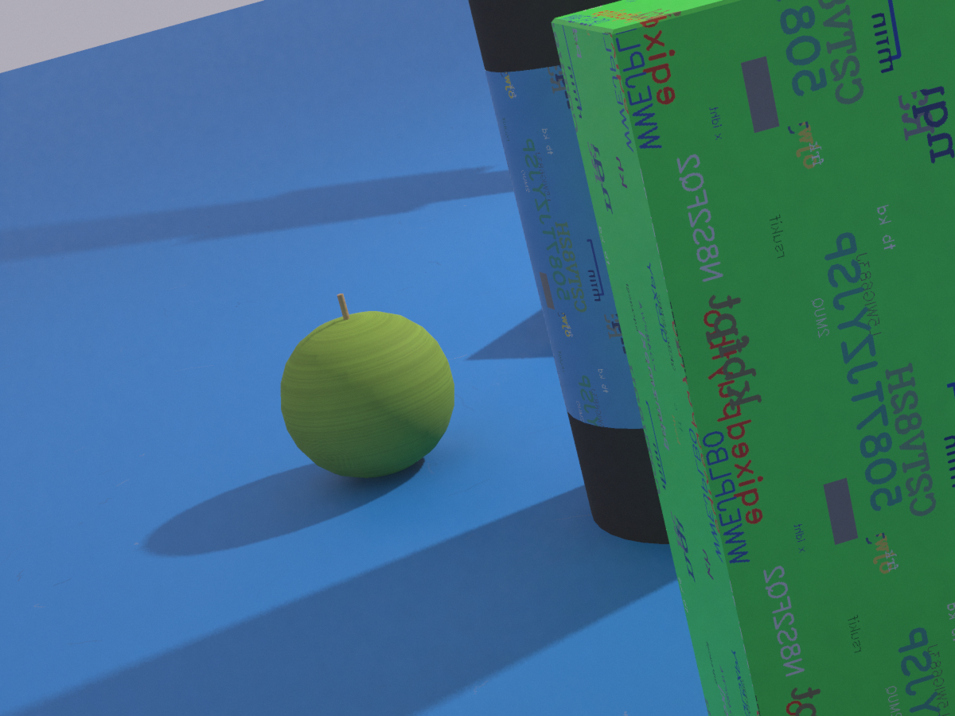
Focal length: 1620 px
> I want the one farther from the camera, the spot at pixel (196, 499) or the spot at pixel (532, 292).
spot at pixel (532, 292)
> Which object lies further away from the lens, the spot at pixel (58, 243) or the spot at pixel (948, 208)?
spot at pixel (58, 243)
> How far back from the lens is the spot at pixel (710, 252)? Give it in cm. Just the number.
31.7
> Along the optical axis, what's the offset from the spot at pixel (535, 158) to the spot at pixel (415, 81)? Give it in cm. Just the number.
144.7
